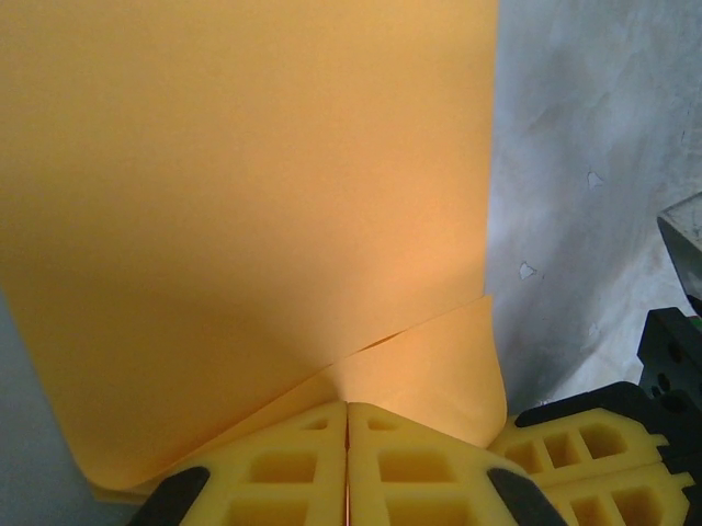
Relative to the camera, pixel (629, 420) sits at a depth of 0.125 m.
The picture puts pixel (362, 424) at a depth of 0.079 m.
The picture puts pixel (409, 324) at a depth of 0.104 m.
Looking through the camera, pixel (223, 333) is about 0.072 m away.
